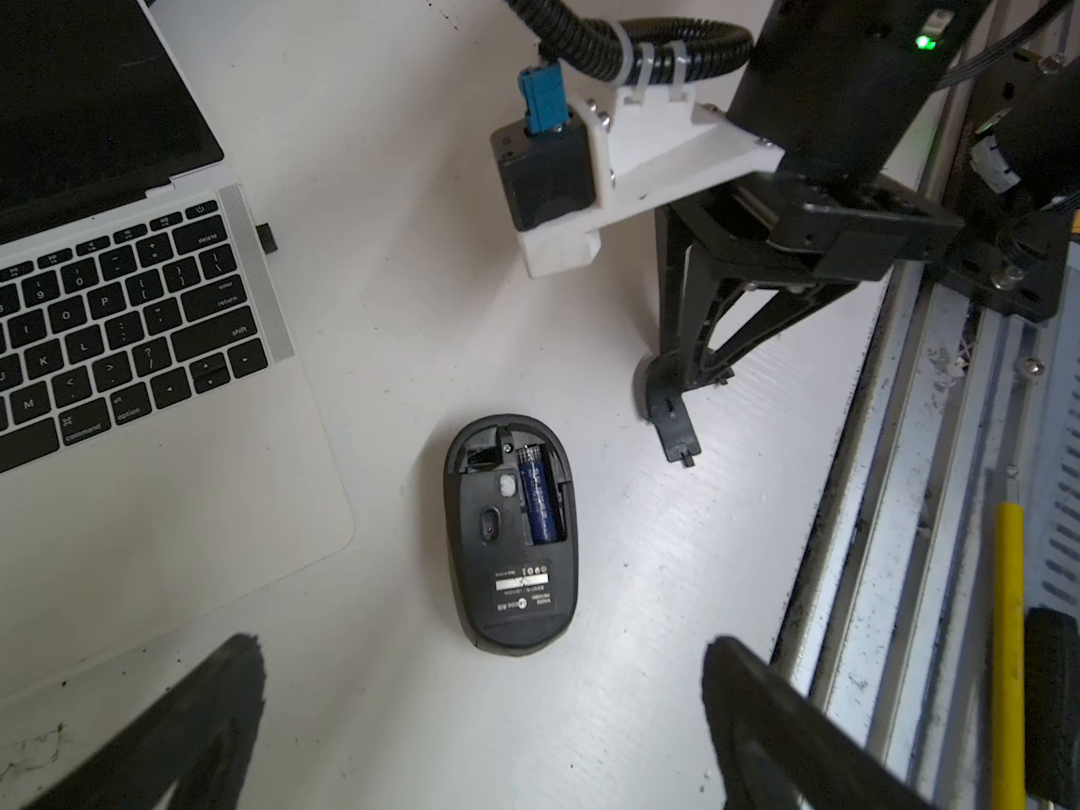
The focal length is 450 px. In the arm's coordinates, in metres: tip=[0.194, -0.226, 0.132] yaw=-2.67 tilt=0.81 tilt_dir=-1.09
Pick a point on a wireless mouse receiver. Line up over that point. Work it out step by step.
Wireless mouse receiver: pixel (508, 479)
Spot straight below the gripper: (488, 615)
Gap right in the image: about 0.009 m
Gap up in the image: about 0.051 m
Image right, in the arm's axes = (cos(yaw), sin(yaw)) = (cos(-2.67), sin(-2.67)) = (-0.891, -0.454)
Image up, in the arm's axes = (-sin(yaw), cos(yaw)) = (0.454, -0.891)
Move = gap right * image right + gap up * image up = 0.009 * (-0.891, -0.454) + 0.051 * (0.454, -0.891) = (0.015, -0.050) m
Target = tip + move = (0.194, -0.226) + (0.015, -0.050) = (0.209, -0.276) m
Length of the move = sqrt(0.015^2 + (-0.050)^2) = 0.052 m
Lined up already (within 0.02 m)? 0.052 >= 0.02, so no
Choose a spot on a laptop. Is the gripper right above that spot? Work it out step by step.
Laptop: pixel (90, 476)
Spot straight below the gripper: (488, 615)
Gap right in the image: about -0.187 m
Gap up in the image: about 0.056 m
Image right, in the arm's axes = (cos(yaw), sin(yaw)) = (cos(-2.67), sin(-2.67)) = (-0.891, -0.454)
Image up, in the arm's axes = (-sin(yaw), cos(yaw)) = (0.454, -0.891)
Move = gap right * image right + gap up * image up = -0.187 * (-0.891, -0.454) + 0.056 * (0.454, -0.891) = (0.192, 0.035) m
Target = tip + move = (0.194, -0.226) + (0.192, 0.035) = (0.386, -0.191) m
Length of the move = sqrt(0.192^2 + 0.035^2) = 0.195 m
Lined up (within 0.02 m)? 0.195 >= 0.02, so no
